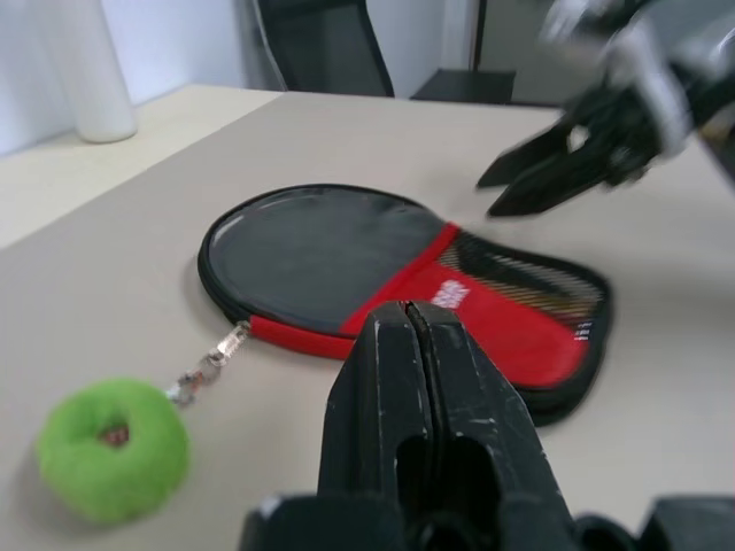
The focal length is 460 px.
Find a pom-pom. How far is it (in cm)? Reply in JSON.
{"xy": [111, 451], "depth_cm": 18.2}
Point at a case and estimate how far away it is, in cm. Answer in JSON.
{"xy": [346, 254], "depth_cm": 32.1}
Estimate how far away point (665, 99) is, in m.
0.24
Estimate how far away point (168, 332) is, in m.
0.28
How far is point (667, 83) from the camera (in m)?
0.24
